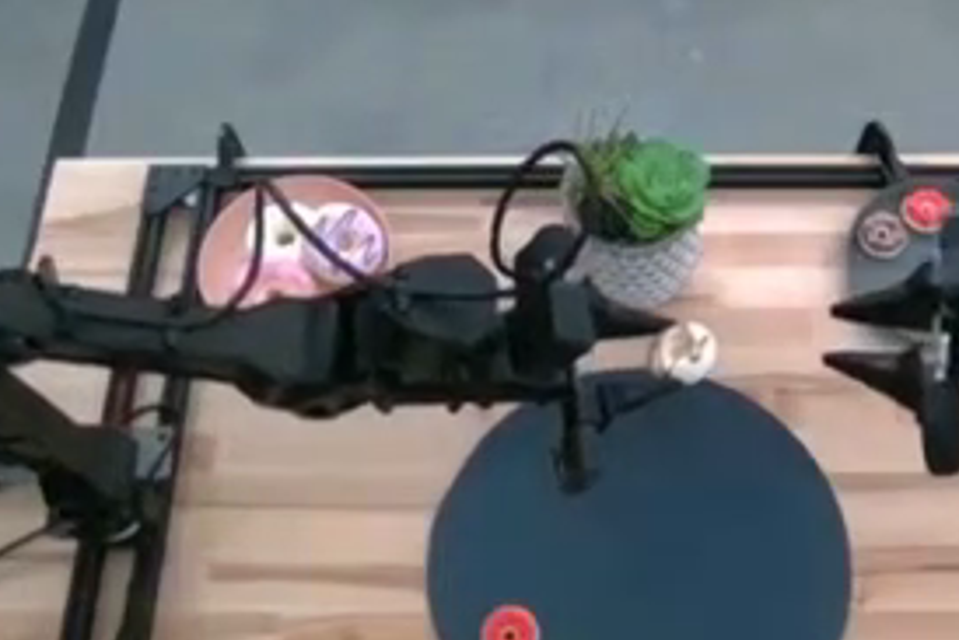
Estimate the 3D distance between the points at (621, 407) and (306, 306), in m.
0.229
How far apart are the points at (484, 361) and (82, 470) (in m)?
0.370
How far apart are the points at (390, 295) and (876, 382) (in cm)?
34.4
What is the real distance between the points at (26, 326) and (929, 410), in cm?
55.5
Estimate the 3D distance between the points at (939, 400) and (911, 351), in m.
0.048
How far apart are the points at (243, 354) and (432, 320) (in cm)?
13.3
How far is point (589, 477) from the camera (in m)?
0.735
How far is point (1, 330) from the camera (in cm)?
65.4
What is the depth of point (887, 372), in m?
0.769
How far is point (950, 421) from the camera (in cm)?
70.2
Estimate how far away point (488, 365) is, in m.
0.745
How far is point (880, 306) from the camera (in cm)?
80.3
